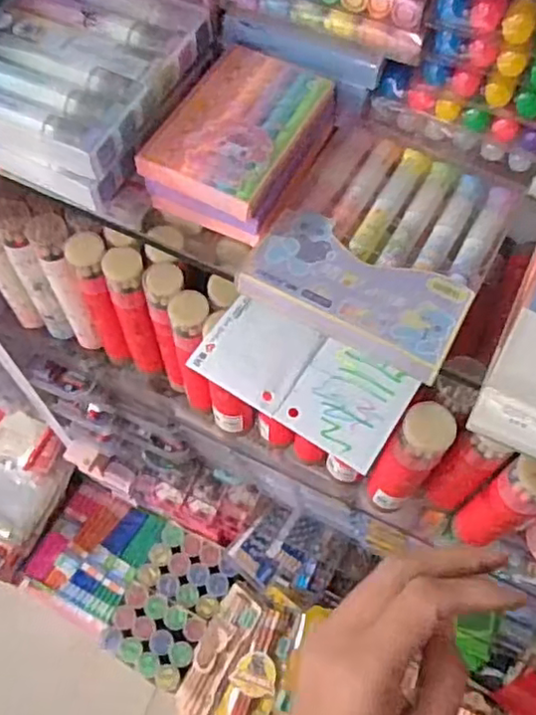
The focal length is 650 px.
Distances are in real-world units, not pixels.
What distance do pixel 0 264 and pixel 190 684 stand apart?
0.800 m

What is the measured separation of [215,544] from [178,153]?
0.927m

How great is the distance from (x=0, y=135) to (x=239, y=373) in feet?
0.740

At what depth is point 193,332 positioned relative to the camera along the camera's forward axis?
543 millimetres

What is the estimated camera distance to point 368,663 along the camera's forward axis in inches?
9.64

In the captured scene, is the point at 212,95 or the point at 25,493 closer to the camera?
the point at 212,95

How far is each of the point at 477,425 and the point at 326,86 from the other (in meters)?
0.234

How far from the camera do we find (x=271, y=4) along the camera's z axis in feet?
1.291

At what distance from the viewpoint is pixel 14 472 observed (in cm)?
114.9

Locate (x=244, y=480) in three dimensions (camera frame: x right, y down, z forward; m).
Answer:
(-0.033, 0.183, 0.968)

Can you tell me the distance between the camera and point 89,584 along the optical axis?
46.35 inches

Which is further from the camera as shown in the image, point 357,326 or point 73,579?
point 73,579

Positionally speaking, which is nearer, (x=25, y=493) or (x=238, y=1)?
(x=238, y=1)

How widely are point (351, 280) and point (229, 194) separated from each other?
0.086 meters

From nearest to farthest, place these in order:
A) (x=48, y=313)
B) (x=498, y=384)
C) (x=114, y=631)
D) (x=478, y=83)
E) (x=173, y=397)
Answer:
(x=498, y=384) → (x=478, y=83) → (x=48, y=313) → (x=173, y=397) → (x=114, y=631)

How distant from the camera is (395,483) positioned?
22.13 inches

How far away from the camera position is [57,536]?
1.208m

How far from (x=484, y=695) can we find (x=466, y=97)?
3.251 feet

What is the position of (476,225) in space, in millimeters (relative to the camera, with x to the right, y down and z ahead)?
(131, -83, 399)

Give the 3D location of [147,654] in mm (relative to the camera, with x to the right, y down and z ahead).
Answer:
(-202, 506, 1114)

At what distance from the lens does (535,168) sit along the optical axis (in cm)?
41.5

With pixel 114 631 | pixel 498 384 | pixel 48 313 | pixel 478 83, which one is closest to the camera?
pixel 498 384

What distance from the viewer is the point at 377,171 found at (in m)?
0.421
